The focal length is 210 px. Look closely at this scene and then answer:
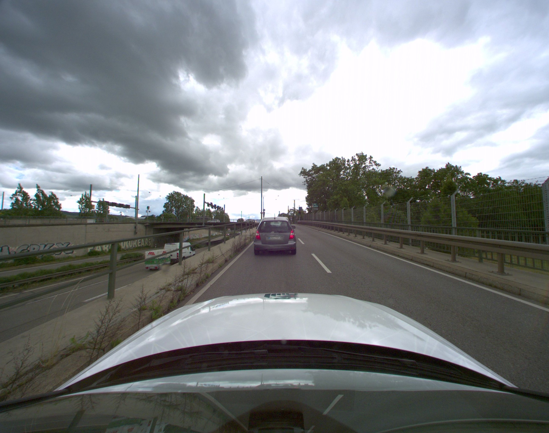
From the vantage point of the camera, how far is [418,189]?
5503 centimetres

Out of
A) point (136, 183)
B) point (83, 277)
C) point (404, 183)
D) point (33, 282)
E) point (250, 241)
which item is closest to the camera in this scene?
point (250, 241)

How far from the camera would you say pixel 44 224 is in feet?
98.6

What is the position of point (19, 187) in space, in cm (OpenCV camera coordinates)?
(-4683, -495, 3722)

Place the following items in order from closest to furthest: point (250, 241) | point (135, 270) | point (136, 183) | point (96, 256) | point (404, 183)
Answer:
point (250, 241) → point (135, 270) → point (96, 256) → point (136, 183) → point (404, 183)

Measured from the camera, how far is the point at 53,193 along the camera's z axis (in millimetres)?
42695

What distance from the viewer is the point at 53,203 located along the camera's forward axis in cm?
4277

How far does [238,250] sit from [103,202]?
207ft

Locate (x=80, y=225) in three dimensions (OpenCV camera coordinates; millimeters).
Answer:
(-34494, 1693, 35798)

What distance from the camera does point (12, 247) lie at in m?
26.5

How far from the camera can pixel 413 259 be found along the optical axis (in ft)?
23.5

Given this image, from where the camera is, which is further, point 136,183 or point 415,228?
point 136,183

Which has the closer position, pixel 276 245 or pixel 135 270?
pixel 276 245

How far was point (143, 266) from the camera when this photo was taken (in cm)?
2051

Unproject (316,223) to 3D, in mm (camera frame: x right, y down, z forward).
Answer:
(5863, 1277, 31425)

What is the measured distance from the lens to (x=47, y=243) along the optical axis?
30.6 meters

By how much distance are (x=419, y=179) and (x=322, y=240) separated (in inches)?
2558

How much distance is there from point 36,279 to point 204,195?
133 feet

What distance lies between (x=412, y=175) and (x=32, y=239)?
75.9 metres

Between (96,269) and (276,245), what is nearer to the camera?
(276,245)

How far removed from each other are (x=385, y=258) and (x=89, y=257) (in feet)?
154

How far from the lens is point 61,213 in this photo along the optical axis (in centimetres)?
4283

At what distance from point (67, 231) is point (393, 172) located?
71.9 metres
